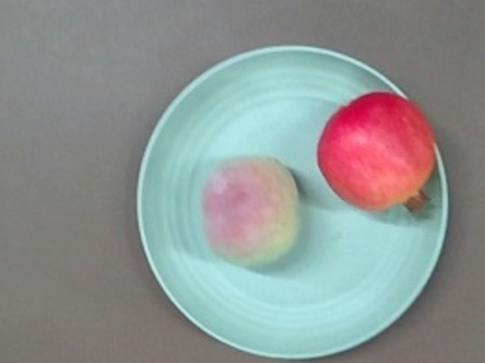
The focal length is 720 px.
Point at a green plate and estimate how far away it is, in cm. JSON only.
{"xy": [356, 269], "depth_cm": 53.9}
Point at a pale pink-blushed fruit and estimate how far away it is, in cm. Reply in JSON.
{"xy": [248, 195], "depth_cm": 48.6}
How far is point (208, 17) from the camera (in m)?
0.537
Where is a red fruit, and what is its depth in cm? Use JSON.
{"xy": [376, 149], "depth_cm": 45.6}
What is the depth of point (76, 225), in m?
0.572
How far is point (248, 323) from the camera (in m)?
0.549
